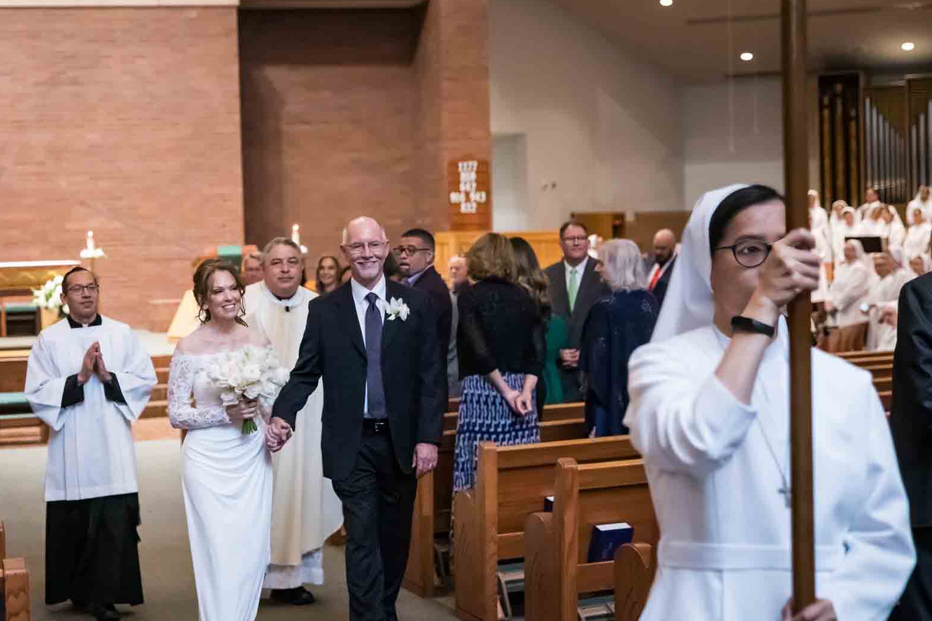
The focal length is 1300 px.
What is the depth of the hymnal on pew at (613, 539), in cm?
557.4
